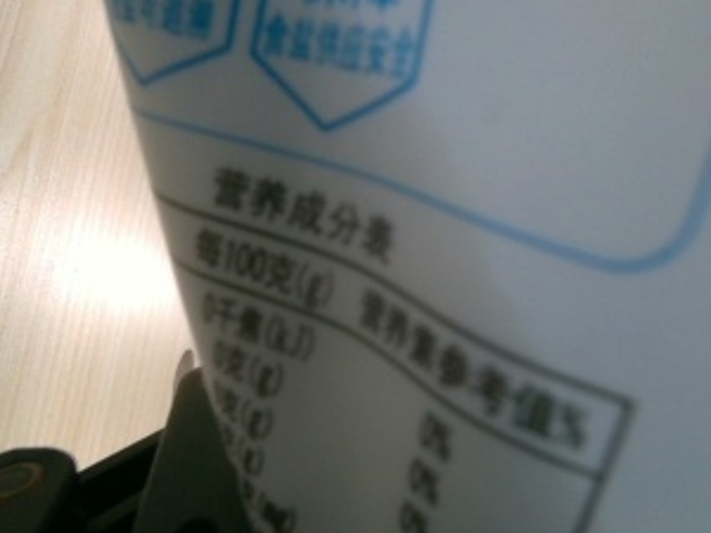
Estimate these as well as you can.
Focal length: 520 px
Please tell me the depth of pixel (145, 302) as seen from the camera. Answer in centimeters.
30.8 centimeters
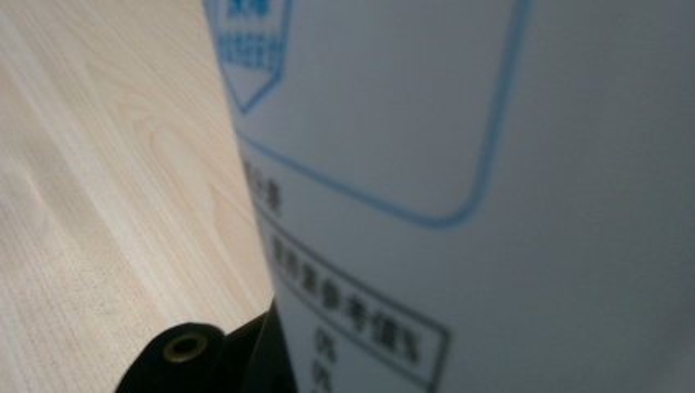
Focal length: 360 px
Please tell me the depth of pixel (154, 287) as seen from the camera. Answer in centimeters.
16.9 centimeters
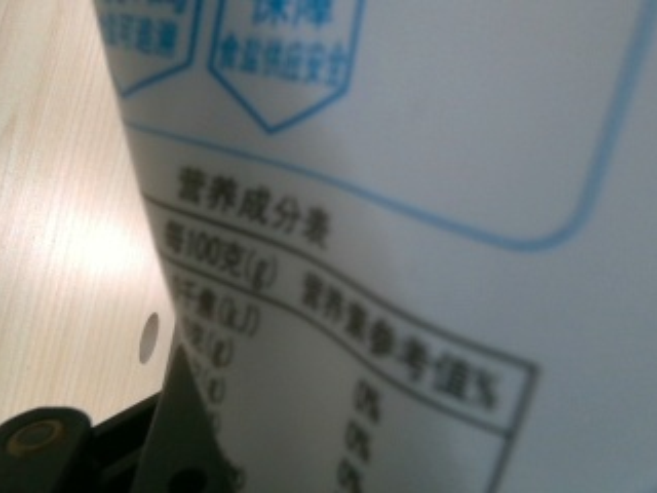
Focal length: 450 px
Please tell me the depth of pixel (29, 393) as seen from the camera. Answer in centimeters.
22.2 centimeters
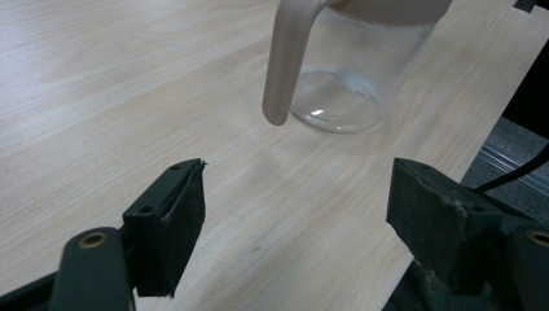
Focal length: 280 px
Please tell me the depth of pixel (281, 92) as seen from the camera. Answer in centimeters.
13.9 centimeters
